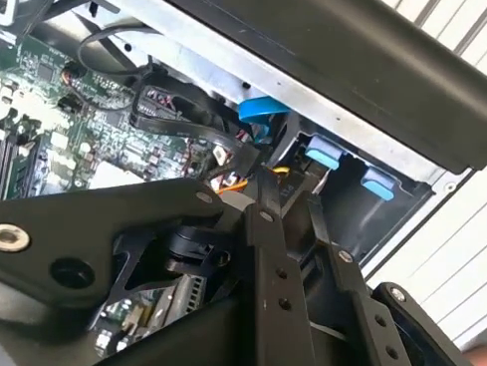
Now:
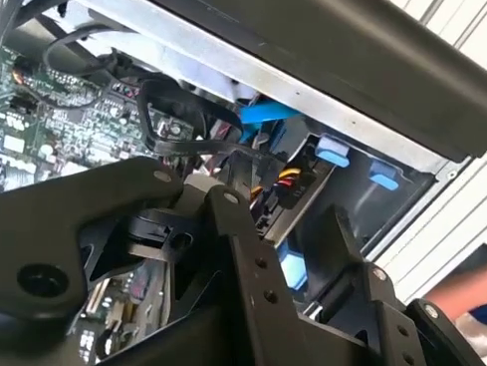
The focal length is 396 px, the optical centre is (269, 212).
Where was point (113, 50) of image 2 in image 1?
[149, 58]
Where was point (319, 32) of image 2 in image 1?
[298, 21]
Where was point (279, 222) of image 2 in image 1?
hidden
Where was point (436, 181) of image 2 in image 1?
[433, 193]
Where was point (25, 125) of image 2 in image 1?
[70, 123]
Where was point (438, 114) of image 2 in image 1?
[430, 117]
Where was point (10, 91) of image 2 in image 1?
[61, 92]
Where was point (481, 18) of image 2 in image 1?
out of view
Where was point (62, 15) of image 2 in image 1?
[93, 15]
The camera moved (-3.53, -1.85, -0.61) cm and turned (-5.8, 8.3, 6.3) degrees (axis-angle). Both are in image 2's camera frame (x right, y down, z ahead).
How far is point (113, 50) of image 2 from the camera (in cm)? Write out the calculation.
Match in image 1: (149, 58)
Lens distortion: small
Without the rotation = (149, 58) rotated by (5.8, -8.3, -6.3) degrees = (55, 18)
Shift in x = 55 - 113 = -58 px
Pixels from centre = 55 - 269 = -214 px
Depth = (focal length * move right - pixels from centre * move ahead) / shift = (396 * (-3.53) - (-214) * (-0.61)) / (-58) = (-1397.88 - 130.54) / (-58) = -1528.42 / (-58) = 26.4 cm
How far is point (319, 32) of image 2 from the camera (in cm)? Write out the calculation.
Match in image 1: (298, 21)
Lens distortion: small
Without the rotation = (298, 21) rotated by (5.8, -8.3, -6.3) degrees = (216, -31)
Shift in x = 216 - 319 = -103 px
Pixels from centre = 216 - 269 = -53 px
Depth = (focal length * move right - pixels from centre * move ahead) / shift = (396 * (-3.53) - (-53) * (-0.61)) / (-103) = (-1397.88 - 32.33) / (-103) = -1430.21 / (-103) = 13.9 cm
